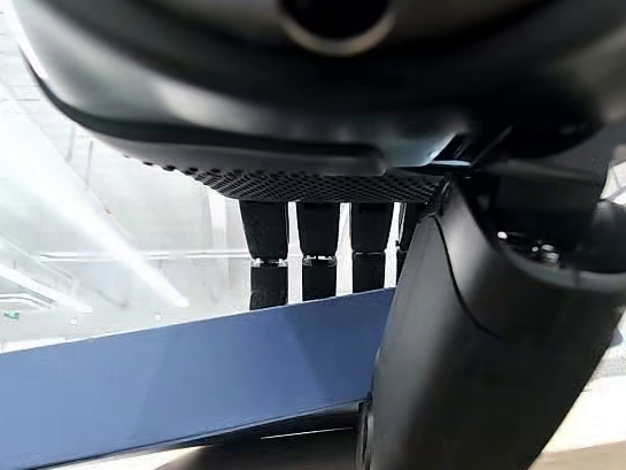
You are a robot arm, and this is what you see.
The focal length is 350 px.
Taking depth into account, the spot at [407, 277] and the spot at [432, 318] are 1 cm apart.
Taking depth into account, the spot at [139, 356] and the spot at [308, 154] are 9 cm apart.
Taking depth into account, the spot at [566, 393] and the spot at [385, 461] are 4 cm apart.
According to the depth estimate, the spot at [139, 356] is 12 cm from the camera.
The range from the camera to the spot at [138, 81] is 6 cm.
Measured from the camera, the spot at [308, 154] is 6 cm away.
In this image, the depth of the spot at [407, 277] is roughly 7 cm.
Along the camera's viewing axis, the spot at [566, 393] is 5 cm out.
